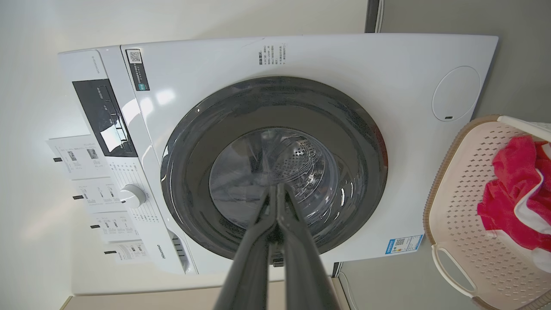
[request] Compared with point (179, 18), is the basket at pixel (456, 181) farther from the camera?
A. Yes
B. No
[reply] B.
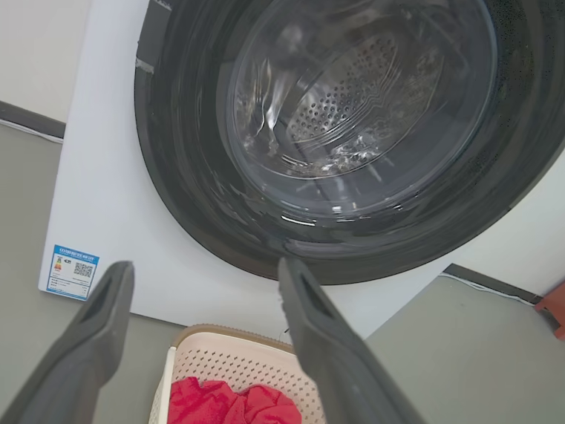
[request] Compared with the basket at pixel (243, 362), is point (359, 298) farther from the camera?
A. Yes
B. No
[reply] A.
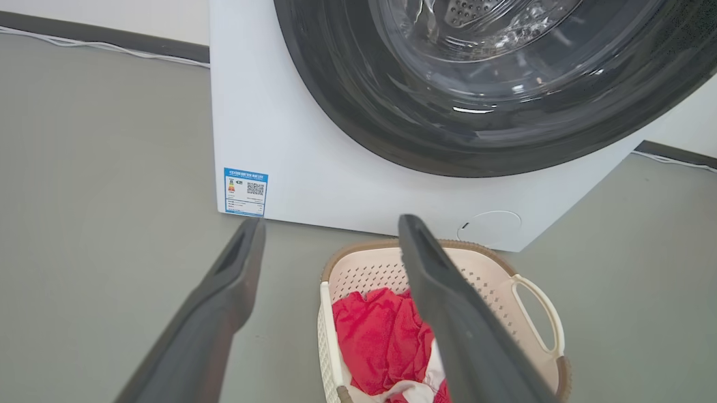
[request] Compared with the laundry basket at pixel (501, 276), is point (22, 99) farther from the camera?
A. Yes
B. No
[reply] A.
